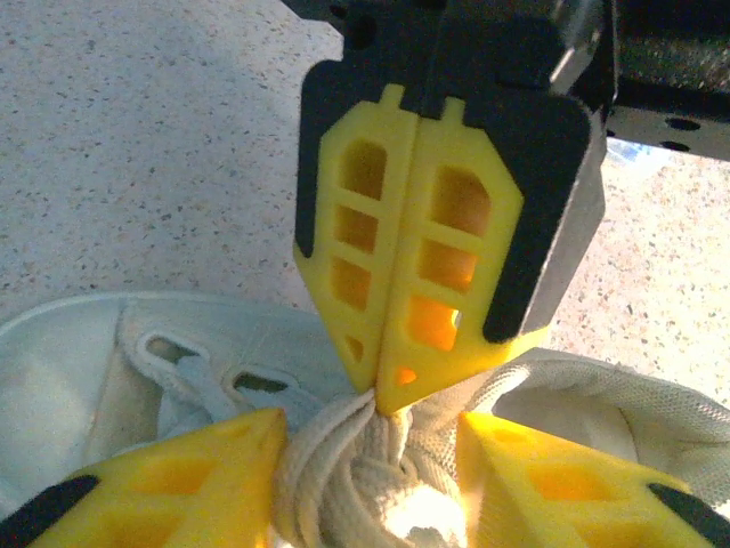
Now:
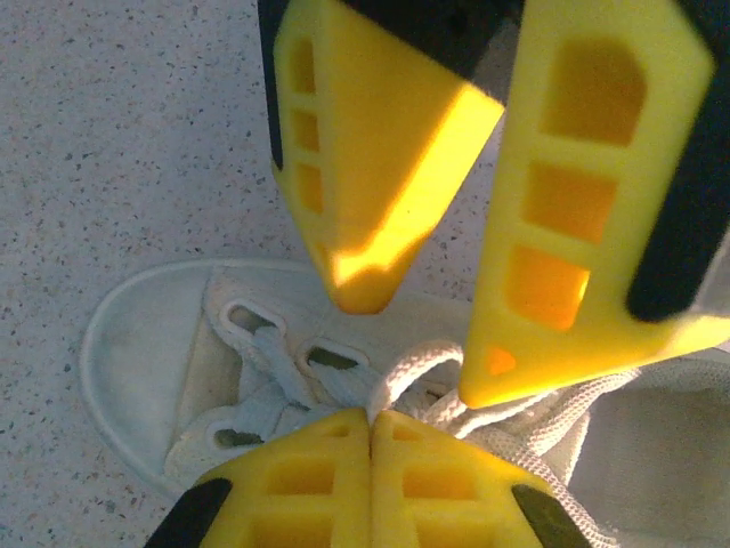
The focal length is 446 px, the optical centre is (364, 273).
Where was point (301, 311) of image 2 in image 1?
[225, 339]
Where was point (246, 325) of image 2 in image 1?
[168, 356]
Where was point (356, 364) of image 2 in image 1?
[286, 387]
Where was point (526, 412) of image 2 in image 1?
[447, 412]
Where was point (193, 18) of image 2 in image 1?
[90, 52]
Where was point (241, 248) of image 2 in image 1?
[144, 284]
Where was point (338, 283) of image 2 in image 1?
moved
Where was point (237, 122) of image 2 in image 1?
[140, 158]
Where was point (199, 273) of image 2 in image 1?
[109, 305]
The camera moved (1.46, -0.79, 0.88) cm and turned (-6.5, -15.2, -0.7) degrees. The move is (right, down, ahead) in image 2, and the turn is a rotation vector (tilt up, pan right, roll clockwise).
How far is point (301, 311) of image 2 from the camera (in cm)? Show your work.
Same point in image 1: (225, 339)
Lens distortion: small
With the camera's turn undone = (225, 339) rotated by (6.5, 15.2, 0.7) degrees = (348, 285)
Shift in x = 348 − 301 = 47 px
Pixels from centre = 348 − 364 = -16 px
Depth = (focal length × move right − pixels from centre × move ahead) ÷ shift = (446 × 1.46 − (-16) × 0.88) ÷ 47 = (651.16 − (-14.08)) ÷ 47 = 665.24 ÷ 47 = 14.2 cm
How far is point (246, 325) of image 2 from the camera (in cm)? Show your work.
Same point in image 1: (168, 356)
Lens distortion: small
With the camera's turn undone = (168, 356) rotated by (6.5, 15.2, 0.7) degrees = (298, 299)
Shift in x = 298 − 246 = 52 px
Pixels from centre = 298 − 364 = -66 px
Depth = (focal length × move right − pixels from centre × move ahead) ÷ shift = (446 × 1.46 − (-66) × 0.88) ÷ 52 = (651.16 − (-58.08)) ÷ 52 = 709.24 ÷ 52 = 13.6 cm
